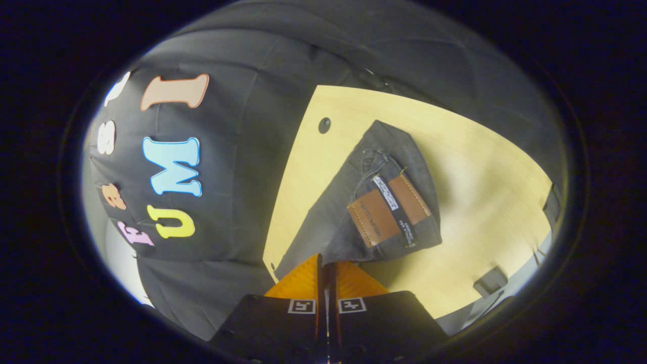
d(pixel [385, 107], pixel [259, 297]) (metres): 0.40
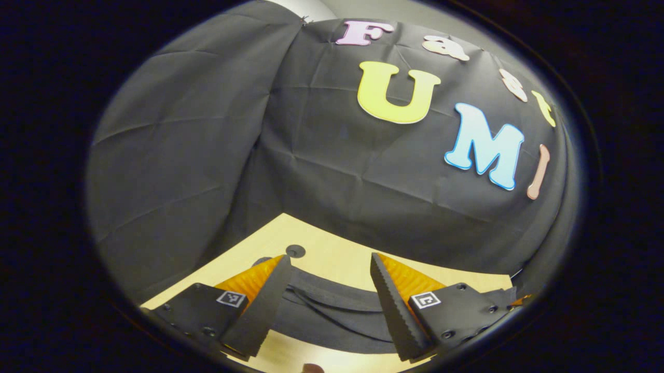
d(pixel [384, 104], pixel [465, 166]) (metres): 0.42
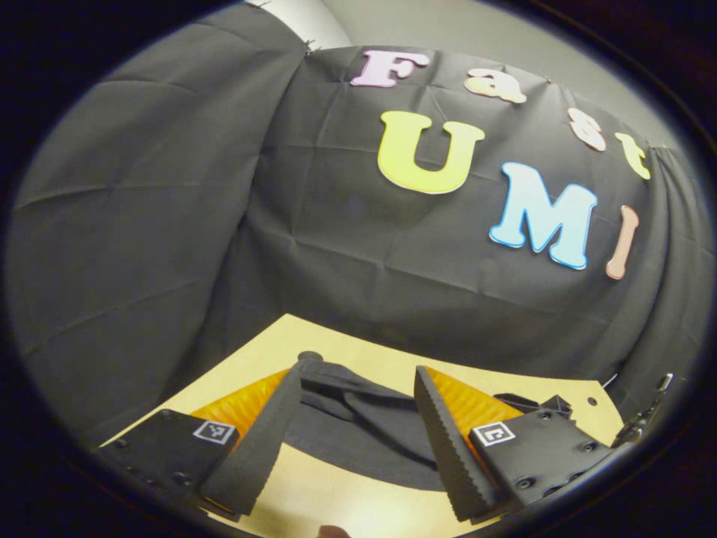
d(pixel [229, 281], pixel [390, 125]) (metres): 1.05
